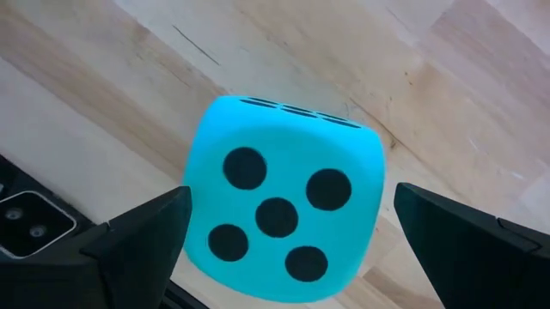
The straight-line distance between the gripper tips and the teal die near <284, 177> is 1 centimeter.
